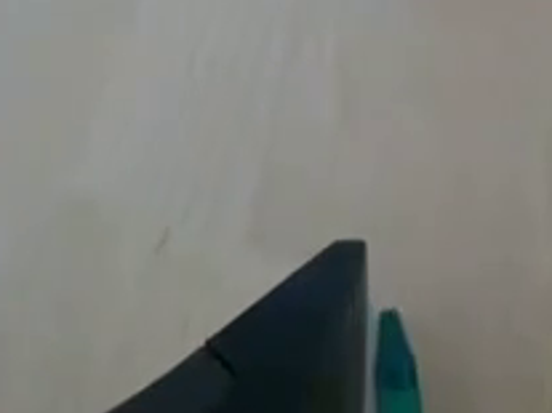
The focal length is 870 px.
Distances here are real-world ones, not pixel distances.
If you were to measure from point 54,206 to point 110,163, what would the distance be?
0.040 ft

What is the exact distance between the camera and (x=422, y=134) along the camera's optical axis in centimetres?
16.1

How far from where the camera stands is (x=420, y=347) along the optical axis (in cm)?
15.3

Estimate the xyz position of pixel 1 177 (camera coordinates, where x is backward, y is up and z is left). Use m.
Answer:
(-0.162, 0.006, 0.048)

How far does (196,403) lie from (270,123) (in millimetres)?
99

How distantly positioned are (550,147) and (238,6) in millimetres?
66

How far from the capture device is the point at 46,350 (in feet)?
0.511

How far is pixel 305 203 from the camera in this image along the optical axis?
0.159 metres

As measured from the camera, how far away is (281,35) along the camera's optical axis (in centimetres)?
16.6

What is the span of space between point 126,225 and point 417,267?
5.2 cm

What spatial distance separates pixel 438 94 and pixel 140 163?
0.057 meters

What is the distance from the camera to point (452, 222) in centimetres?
15.7

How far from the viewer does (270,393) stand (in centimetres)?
6.9

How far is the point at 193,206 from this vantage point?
160 millimetres

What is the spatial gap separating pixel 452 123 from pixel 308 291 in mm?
80

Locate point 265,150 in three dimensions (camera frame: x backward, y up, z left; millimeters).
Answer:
(-161, 11, 1)

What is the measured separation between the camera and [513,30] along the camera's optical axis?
164mm

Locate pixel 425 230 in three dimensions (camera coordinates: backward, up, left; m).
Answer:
(-0.157, -0.004, -0.028)
